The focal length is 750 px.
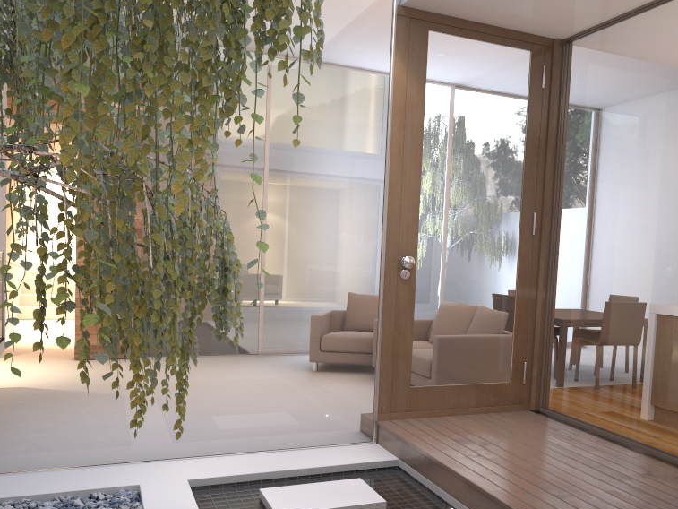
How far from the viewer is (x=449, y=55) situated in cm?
469

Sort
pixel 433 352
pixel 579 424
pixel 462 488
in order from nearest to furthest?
pixel 462 488, pixel 579 424, pixel 433 352

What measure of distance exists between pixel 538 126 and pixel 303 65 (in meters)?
1.53

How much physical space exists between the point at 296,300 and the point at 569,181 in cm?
185

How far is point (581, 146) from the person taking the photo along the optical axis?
459cm

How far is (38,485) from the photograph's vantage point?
154 inches

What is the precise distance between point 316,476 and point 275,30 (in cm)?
297

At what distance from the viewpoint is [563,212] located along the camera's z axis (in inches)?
187

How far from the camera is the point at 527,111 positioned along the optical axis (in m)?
4.85

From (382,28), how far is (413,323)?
175 cm

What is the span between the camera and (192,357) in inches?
93.6

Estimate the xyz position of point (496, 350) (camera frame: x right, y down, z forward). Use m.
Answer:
(1.02, 0.62, 4.82)

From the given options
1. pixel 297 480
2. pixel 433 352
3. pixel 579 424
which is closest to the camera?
pixel 297 480

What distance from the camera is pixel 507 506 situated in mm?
2984

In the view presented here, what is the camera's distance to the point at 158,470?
4.10 meters

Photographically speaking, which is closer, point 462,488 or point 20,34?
point 20,34

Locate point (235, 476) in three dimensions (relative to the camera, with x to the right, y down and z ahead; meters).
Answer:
(-0.50, 1.13, 3.99)

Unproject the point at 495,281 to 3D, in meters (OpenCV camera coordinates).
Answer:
(1.00, 0.17, 4.81)

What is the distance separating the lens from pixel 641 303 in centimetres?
391

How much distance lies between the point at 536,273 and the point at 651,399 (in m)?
1.34

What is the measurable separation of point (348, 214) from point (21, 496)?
2109 millimetres

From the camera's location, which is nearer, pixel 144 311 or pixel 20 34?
pixel 144 311

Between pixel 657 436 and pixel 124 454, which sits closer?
pixel 657 436
